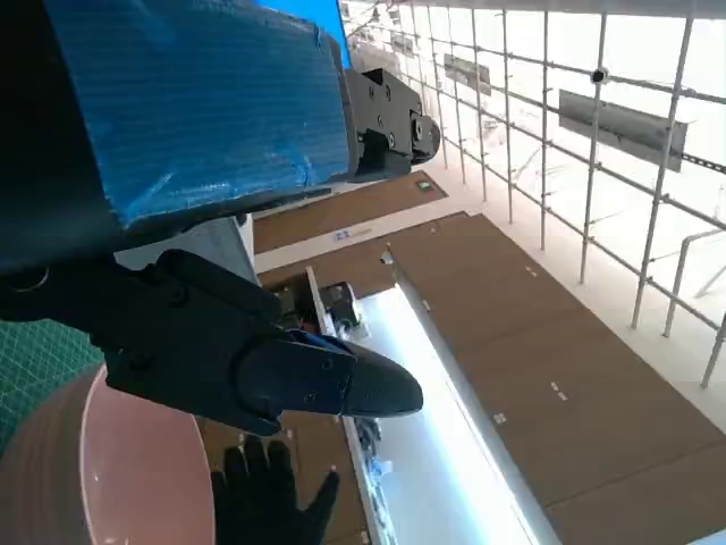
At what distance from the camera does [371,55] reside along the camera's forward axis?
5726 millimetres
